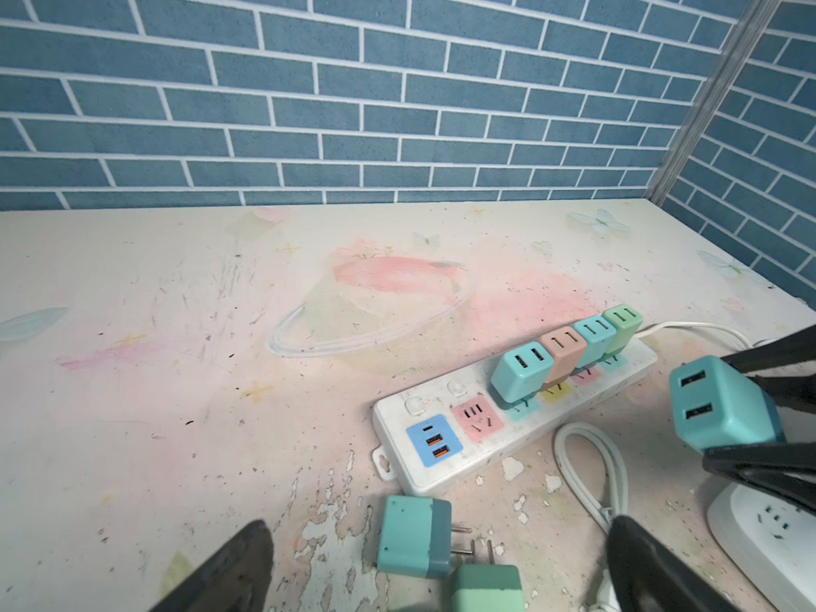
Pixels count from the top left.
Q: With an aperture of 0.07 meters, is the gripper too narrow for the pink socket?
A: No.
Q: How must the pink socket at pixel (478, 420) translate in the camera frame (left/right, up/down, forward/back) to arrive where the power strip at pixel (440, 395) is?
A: Left 0.032 meters; up 0.018 meters; forward 0.011 meters.
